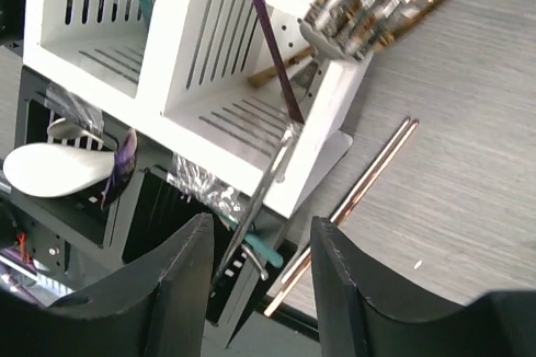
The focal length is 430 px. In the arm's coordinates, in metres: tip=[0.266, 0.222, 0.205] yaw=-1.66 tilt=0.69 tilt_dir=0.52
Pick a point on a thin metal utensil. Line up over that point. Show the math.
Thin metal utensil: pixel (299, 265)
Where the gripper would land: (375, 120)
Error right in the picture: about -0.055 m
Error up in the picture: about -0.136 m
Picture right, in the arm's axes = (cos(yaw), sin(yaw)) = (cos(-1.66), sin(-1.66)) = (-0.089, -0.996)
Picture up, in the arm's axes = (-sin(yaw), cos(yaw)) = (0.996, -0.089)
Move = error right * picture right + error up * picture up = -0.055 * (-0.089, -0.996) + (-0.136) * (0.996, -0.089) = (-0.131, 0.067) m
Goal = tip + move = (0.266, 0.222) + (-0.131, 0.067) = (0.135, 0.289) m
Distance to move = sqrt((-0.131)^2 + 0.067^2) = 0.147 m
Lined up already (within 0.02 m)? 0.147 >= 0.02, so no
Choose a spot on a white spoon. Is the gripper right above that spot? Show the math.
White spoon: pixel (41, 169)
Where the gripper would land: (375, 120)
Error right in the picture: about -0.191 m
Error up in the picture: about -0.027 m
Picture right, in the arm's axes = (cos(yaw), sin(yaw)) = (cos(-1.66), sin(-1.66)) = (-0.089, -0.996)
Picture up, in the arm's axes = (-sin(yaw), cos(yaw)) = (0.996, -0.089)
Move = error right * picture right + error up * picture up = -0.191 * (-0.089, -0.996) + (-0.027) * (0.996, -0.089) = (-0.010, 0.193) m
Goal = tip + move = (0.266, 0.222) + (-0.010, 0.193) = (0.256, 0.415) m
Distance to move = sqrt((-0.010)^2 + 0.193^2) = 0.193 m
Lined up (within 0.02 m)? 0.193 >= 0.02, so no
